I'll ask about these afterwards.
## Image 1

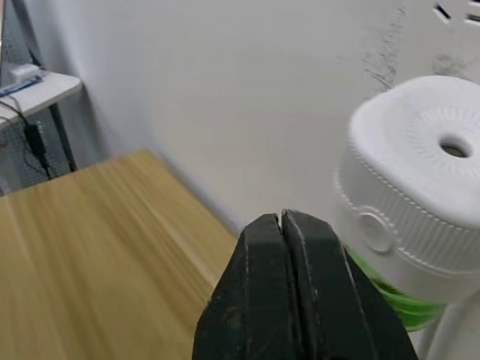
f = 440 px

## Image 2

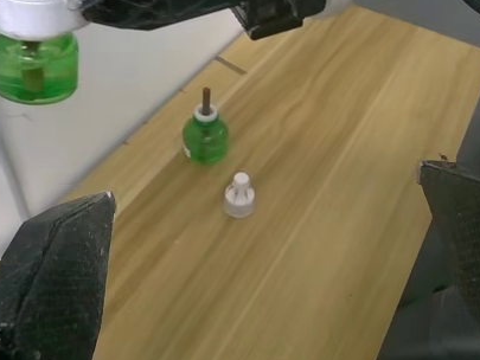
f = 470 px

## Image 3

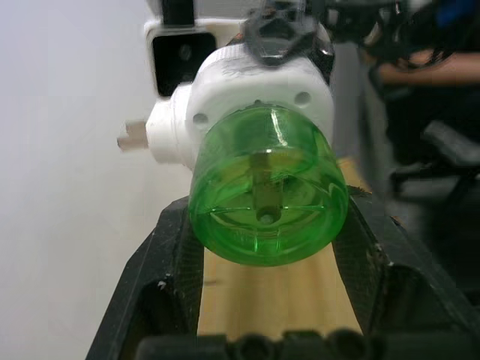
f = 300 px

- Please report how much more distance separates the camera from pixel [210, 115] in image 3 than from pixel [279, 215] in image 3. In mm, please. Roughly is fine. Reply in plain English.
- By about 22 millimeters.
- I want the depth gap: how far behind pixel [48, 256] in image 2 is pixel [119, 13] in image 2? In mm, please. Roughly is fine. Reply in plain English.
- 123 millimeters more distance.
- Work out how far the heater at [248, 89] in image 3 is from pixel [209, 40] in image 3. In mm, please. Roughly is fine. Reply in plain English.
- That's roughly 107 millimeters.
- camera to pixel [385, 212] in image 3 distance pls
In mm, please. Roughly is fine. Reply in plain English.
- That's 73 millimeters.
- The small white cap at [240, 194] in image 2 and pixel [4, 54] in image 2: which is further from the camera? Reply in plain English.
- The small white cap at [240, 194] in image 2 is deeper.
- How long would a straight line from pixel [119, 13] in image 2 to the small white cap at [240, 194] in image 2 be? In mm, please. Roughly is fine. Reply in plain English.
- Estimated: 216 millimeters.
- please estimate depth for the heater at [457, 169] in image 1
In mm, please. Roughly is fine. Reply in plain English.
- 114 millimeters.
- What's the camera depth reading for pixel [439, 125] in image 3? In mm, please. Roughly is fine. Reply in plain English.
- The depth is 879 millimeters.
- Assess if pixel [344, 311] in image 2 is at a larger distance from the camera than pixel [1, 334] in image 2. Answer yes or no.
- yes
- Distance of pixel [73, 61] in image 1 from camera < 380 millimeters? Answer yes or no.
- no
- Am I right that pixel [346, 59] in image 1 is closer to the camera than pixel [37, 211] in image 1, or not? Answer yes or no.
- yes
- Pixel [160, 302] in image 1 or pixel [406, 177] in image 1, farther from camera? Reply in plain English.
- I'd go with pixel [160, 302] in image 1.
